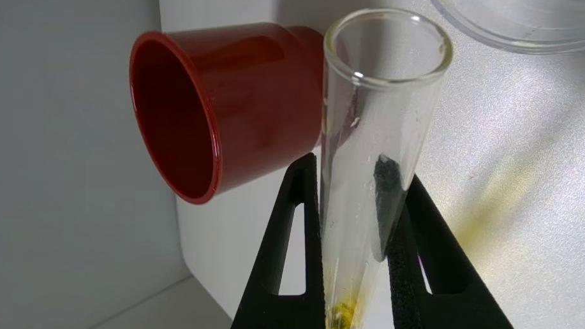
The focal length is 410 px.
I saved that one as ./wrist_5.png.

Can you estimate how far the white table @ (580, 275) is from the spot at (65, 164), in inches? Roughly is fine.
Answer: 16
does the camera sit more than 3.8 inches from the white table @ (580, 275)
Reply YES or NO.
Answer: YES
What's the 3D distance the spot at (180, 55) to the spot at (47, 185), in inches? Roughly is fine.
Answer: 11
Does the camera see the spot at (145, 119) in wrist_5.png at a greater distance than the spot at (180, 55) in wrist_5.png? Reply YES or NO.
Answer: YES
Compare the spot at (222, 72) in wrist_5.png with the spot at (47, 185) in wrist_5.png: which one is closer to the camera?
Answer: spot at (222, 72) in wrist_5.png
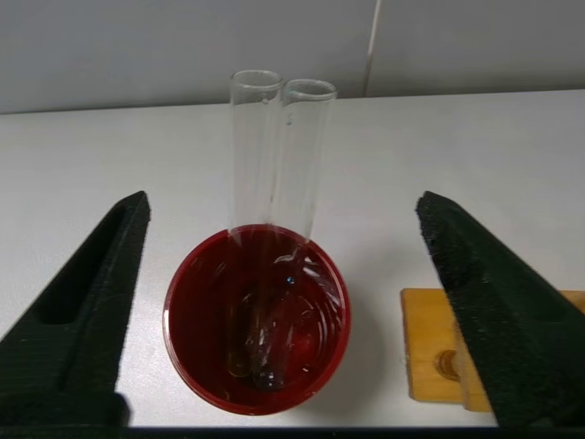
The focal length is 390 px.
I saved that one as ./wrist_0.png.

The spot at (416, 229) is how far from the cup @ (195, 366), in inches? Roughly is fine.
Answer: 7
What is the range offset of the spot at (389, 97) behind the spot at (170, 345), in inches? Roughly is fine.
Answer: 6
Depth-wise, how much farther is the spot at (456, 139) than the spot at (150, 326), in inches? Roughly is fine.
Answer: 2
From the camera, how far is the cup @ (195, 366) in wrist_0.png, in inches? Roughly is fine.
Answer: 7
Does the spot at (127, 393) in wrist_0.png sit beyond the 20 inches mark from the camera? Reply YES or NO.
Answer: NO
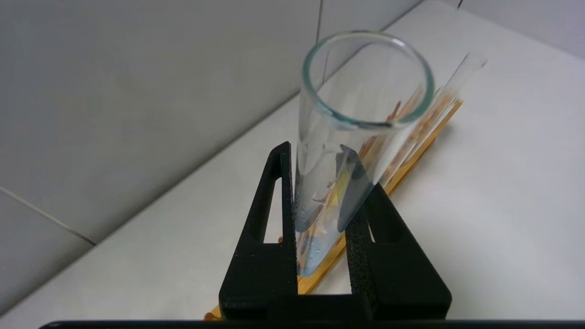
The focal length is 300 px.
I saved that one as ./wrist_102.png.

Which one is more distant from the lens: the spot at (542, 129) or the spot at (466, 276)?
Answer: spot at (542, 129)
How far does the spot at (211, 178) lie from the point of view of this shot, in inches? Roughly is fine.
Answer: 16
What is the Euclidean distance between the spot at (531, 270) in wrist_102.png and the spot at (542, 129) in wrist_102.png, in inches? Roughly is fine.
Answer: 10
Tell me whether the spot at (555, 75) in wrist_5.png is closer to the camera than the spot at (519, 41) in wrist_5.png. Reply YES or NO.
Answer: NO
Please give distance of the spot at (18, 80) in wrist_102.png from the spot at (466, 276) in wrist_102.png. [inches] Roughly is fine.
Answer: 18
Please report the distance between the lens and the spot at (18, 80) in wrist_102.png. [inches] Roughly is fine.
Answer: 8
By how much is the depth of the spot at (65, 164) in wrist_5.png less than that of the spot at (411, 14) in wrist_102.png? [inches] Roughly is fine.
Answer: 10
